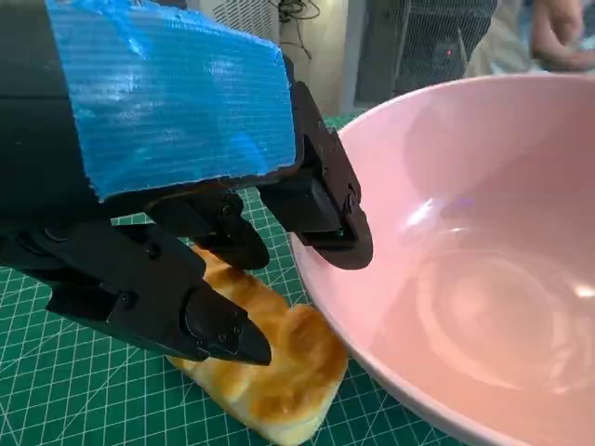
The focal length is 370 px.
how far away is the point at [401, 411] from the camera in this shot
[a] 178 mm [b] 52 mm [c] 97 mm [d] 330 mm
[a] 178 mm
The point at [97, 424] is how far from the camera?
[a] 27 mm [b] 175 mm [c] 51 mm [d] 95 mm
[b] 175 mm
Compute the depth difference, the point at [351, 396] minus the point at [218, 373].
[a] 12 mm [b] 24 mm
[b] 24 mm
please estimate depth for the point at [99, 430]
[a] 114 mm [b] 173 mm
[b] 173 mm
